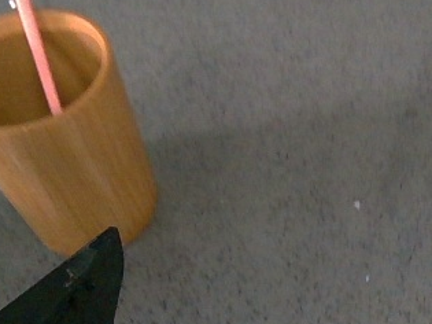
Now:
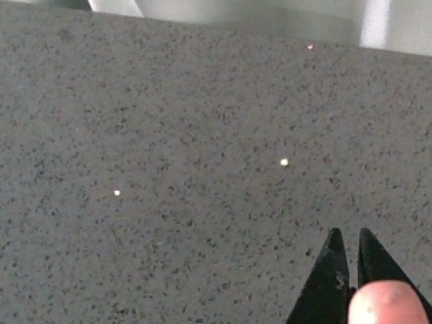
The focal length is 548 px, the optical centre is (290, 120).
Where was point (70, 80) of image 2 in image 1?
out of view
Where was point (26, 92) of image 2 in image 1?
out of view
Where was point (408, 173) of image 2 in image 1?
out of view
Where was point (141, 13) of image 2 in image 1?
out of view
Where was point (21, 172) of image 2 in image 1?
out of view
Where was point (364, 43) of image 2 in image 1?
out of view
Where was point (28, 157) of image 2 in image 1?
out of view
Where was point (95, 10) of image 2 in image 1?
out of view
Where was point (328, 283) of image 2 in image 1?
on the gripper
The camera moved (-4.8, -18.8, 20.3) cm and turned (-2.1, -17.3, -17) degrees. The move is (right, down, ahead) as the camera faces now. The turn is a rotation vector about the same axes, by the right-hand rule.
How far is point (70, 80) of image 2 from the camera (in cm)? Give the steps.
Match in image 1: out of view, so can't triangulate
Depth ~ 35.3 cm
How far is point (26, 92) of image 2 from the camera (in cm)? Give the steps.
Match in image 1: out of view, so can't triangulate
Depth ~ 34.9 cm
